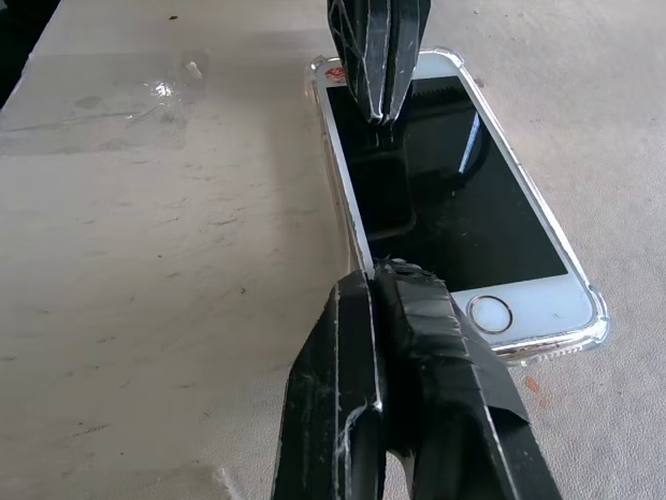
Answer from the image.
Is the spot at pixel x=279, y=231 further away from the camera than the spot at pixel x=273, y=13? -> no
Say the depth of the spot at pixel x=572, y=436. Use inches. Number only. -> 3.8
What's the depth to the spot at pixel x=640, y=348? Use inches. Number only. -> 4.2
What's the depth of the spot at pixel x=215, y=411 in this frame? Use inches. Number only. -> 3.9
